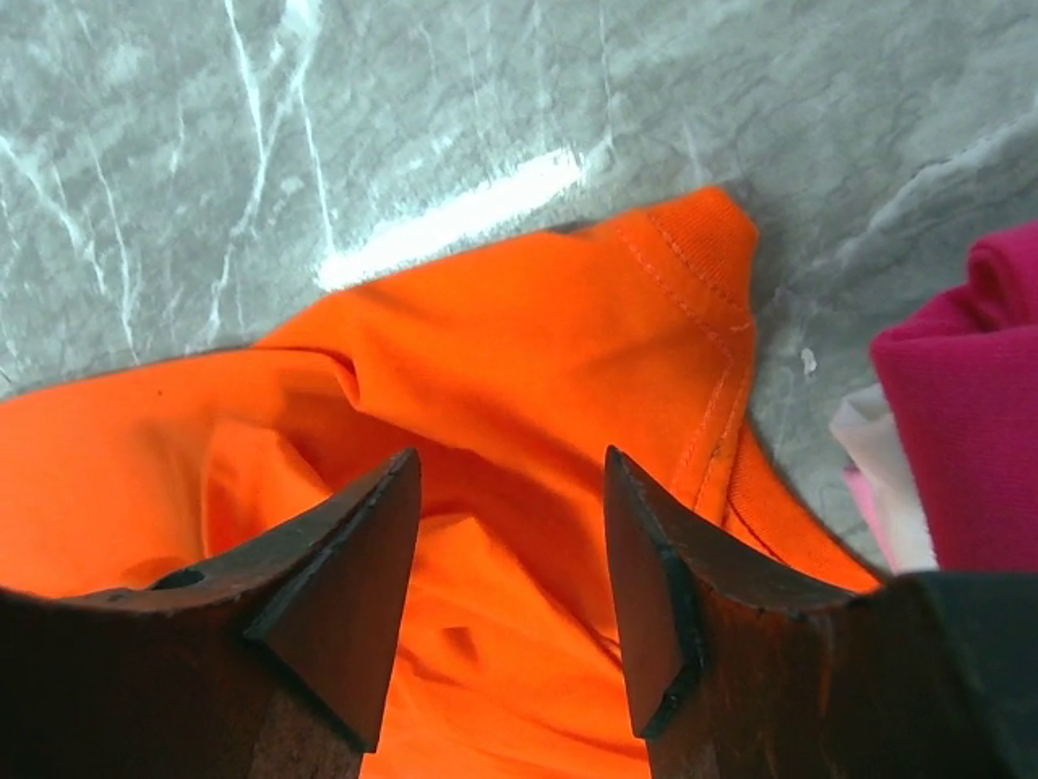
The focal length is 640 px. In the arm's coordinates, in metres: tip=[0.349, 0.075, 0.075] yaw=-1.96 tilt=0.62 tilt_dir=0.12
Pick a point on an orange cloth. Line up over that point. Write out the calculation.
Orange cloth: at (510, 357)
Where the gripper would land: (567, 399)
Gap right in the picture: about -0.018 m
Gap up in the picture: about 0.011 m
Picture right, in the arm's axes = (cos(yaw), sin(yaw)) = (cos(-1.96), sin(-1.96)) = (-0.379, -0.925)
Picture up, in the arm's axes = (-sin(yaw), cos(yaw)) = (0.925, -0.379)
Move = gap right * picture right + gap up * picture up = -0.018 * (-0.379, -0.925) + 0.011 * (0.925, -0.379) = (0.017, 0.012) m
Target = tip + move = (0.349, 0.075) + (0.017, 0.012) = (0.366, 0.087) m
Distance to move = sqrt(0.017^2 + 0.012^2) = 0.021 m
Lined up before moving (within 0.02 m)? 0.021 >= 0.02, so no
